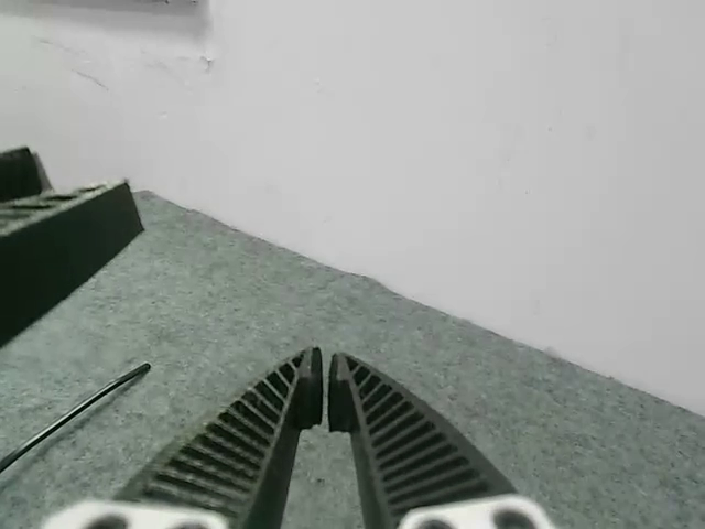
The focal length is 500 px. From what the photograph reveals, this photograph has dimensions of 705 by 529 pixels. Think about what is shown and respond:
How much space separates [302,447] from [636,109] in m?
0.312

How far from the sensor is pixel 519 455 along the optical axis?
0.320 meters

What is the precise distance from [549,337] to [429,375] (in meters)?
0.116

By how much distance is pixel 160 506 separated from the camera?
0.071m

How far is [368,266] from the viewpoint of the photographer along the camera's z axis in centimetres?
51.0

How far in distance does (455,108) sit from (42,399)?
366mm

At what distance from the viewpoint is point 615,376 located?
0.400m

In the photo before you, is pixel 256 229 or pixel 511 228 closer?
pixel 511 228

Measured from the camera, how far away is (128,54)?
2.059ft

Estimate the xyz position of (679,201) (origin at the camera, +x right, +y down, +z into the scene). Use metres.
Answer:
(0.214, -0.043, 0.338)

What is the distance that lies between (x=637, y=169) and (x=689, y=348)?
0.450 feet

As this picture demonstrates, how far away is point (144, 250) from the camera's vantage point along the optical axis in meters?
0.524

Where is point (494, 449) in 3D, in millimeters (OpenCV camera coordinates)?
(85, 119, 323)

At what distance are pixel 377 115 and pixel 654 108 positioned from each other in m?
0.219

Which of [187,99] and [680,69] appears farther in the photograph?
[187,99]

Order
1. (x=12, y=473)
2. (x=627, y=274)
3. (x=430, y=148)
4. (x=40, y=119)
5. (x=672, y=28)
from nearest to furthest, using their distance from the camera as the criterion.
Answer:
(x=12, y=473)
(x=672, y=28)
(x=627, y=274)
(x=430, y=148)
(x=40, y=119)

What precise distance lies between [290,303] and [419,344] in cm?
12.5

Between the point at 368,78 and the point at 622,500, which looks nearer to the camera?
the point at 622,500

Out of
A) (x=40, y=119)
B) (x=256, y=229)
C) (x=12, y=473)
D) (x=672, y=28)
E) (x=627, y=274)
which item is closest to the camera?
(x=12, y=473)

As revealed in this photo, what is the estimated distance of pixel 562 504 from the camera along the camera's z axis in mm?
290

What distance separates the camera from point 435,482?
84 mm

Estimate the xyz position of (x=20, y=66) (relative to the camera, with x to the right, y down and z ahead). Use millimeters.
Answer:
(-552, -319, 794)

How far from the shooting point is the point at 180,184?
2.125 feet
